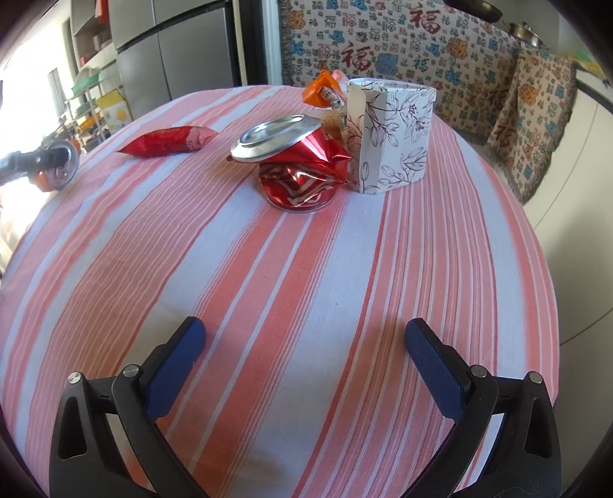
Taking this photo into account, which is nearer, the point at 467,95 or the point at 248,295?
the point at 248,295

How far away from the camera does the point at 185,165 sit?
18.8 centimetres

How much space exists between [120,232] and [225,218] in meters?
0.090

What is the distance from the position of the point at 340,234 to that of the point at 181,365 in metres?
0.109

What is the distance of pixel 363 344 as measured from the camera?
3.97 inches

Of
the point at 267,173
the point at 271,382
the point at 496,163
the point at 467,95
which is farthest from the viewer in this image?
the point at 496,163

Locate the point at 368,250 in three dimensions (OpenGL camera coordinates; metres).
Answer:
(0.038, 0.001, -0.132)

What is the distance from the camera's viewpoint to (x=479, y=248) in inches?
5.07

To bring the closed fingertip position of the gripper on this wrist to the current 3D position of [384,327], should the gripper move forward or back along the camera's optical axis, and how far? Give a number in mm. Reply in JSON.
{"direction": "back", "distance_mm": 24}

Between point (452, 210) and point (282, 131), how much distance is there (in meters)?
0.134

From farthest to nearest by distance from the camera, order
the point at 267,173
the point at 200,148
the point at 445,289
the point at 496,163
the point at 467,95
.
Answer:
the point at 496,163 > the point at 467,95 > the point at 200,148 > the point at 267,173 > the point at 445,289

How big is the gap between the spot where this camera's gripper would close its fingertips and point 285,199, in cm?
7.3

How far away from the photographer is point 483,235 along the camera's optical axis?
135 mm

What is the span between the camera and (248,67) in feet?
2.405

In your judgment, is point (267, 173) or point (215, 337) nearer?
point (215, 337)

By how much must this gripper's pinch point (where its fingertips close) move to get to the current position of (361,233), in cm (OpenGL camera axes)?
(3.4, 4.8, -1.0)

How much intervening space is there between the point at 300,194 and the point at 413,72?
2.980 feet

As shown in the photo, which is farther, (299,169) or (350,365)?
(299,169)

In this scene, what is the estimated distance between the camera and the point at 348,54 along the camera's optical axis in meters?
0.650

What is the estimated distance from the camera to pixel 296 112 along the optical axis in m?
0.246

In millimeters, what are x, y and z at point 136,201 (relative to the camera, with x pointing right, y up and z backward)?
(-142, 44, -161)

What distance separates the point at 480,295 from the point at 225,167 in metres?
0.209

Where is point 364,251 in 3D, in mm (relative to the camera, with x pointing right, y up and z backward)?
(35, 1, -131)

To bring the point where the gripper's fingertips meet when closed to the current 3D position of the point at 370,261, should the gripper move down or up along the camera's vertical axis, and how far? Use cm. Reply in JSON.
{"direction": "up", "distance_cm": 3.1}

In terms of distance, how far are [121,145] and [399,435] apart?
0.433m

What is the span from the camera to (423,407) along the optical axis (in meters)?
0.080

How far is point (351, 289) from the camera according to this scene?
0.386 feet
